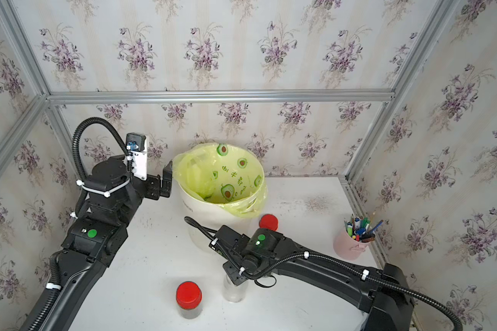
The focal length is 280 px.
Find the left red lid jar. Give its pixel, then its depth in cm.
(189, 294), 77.2 cm
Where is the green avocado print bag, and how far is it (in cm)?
(232, 178), 95.7 cm
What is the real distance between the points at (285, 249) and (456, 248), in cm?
58.9
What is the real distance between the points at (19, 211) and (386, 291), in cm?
99.0
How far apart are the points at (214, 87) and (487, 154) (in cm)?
78.3
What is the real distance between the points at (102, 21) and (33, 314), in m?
0.812
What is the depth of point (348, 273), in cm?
47.1
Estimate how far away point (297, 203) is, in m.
1.149
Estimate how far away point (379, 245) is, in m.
1.074
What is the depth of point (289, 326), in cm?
83.6
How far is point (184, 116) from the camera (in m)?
1.062
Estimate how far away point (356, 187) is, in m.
1.260
